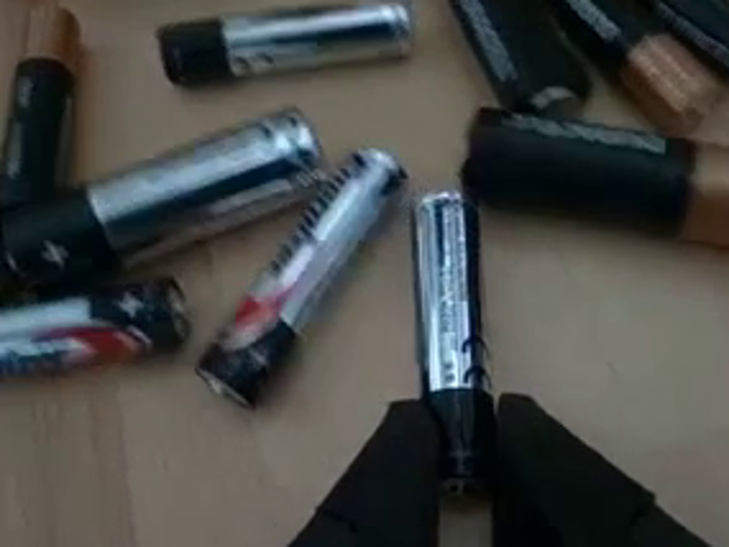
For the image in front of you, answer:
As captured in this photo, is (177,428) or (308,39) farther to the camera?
(308,39)

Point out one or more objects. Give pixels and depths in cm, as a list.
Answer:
- silver battery [451,318]: 11.3 cm

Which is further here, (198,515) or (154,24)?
(154,24)

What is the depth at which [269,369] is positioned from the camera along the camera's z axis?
115mm

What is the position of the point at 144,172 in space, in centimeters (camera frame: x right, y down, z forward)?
(-3.4, -1.5, 12.7)

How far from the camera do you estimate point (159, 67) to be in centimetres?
15.2

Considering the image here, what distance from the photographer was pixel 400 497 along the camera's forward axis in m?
0.076

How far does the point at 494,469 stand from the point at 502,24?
0.078 m

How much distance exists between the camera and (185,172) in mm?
126

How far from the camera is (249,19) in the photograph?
0.470ft

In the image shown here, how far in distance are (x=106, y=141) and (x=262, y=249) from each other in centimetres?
3.7

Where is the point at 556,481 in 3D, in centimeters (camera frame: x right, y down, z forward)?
(1.8, 2.0, 7.9)

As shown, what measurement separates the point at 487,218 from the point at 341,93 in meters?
0.036

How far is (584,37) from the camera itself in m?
0.137

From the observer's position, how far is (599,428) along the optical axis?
112 millimetres

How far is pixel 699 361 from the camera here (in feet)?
0.377

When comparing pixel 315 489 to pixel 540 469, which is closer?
pixel 540 469

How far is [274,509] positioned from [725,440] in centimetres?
6.1
